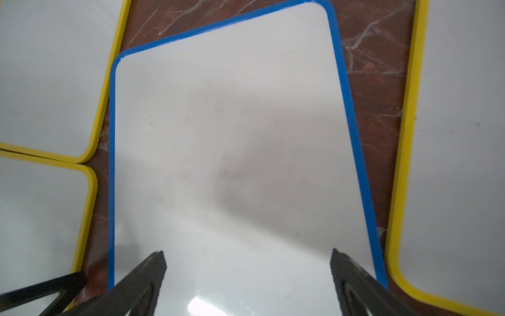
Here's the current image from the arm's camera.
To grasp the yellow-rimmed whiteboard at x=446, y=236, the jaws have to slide right.
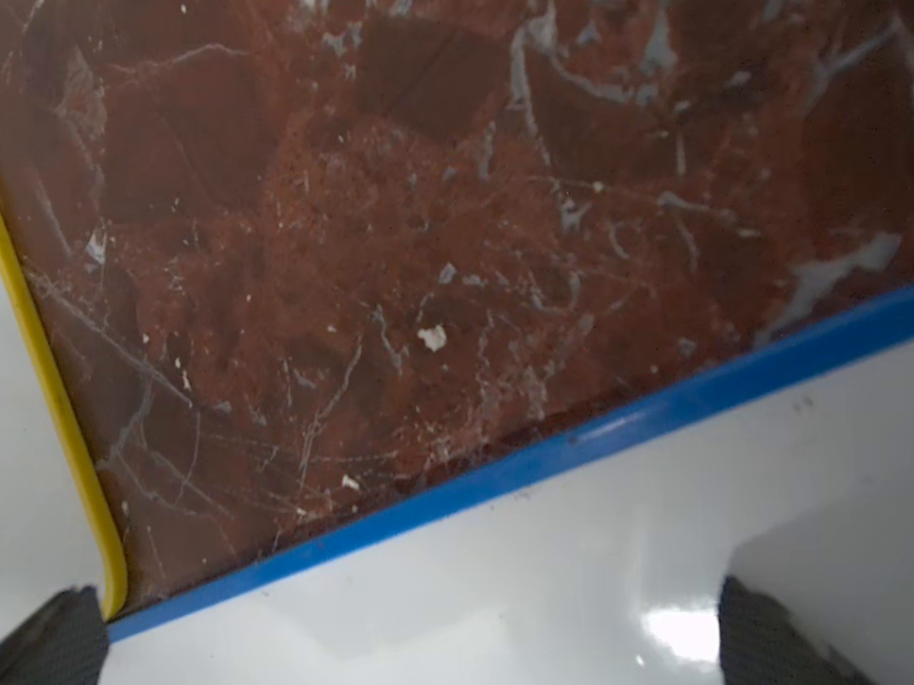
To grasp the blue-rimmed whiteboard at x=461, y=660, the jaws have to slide right.
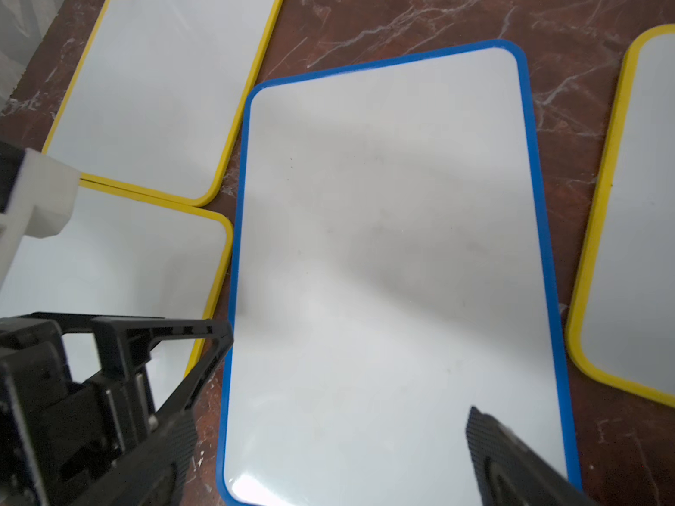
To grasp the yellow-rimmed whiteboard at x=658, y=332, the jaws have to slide right.
